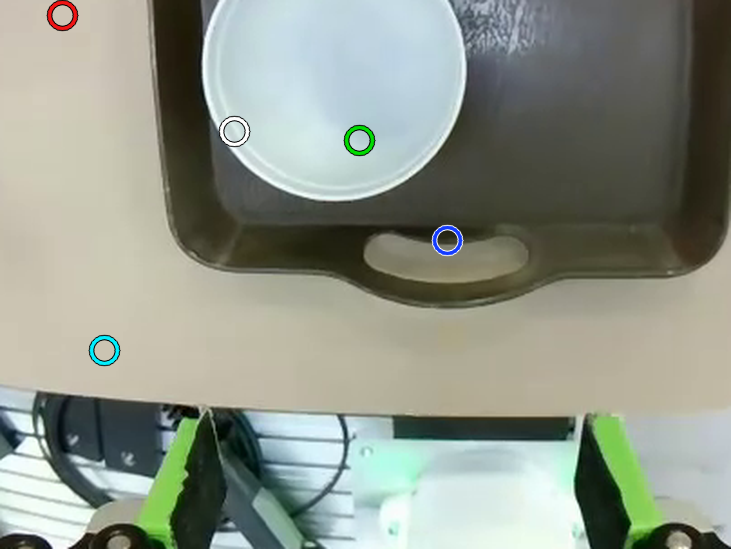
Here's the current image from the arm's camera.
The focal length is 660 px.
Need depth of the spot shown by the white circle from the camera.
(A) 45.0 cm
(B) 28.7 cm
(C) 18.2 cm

(B)

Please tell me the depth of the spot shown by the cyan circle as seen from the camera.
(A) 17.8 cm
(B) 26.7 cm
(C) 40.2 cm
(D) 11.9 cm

(C)

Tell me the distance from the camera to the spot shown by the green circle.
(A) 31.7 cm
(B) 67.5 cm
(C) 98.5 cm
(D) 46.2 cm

(A)

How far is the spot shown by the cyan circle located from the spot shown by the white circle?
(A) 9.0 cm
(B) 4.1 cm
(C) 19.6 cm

(C)

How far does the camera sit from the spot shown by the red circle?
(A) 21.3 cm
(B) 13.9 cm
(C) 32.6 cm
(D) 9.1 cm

(C)

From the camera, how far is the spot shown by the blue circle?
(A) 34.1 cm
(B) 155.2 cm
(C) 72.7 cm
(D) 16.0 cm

(A)

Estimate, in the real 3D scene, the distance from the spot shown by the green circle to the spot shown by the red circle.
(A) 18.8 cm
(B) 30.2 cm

(A)

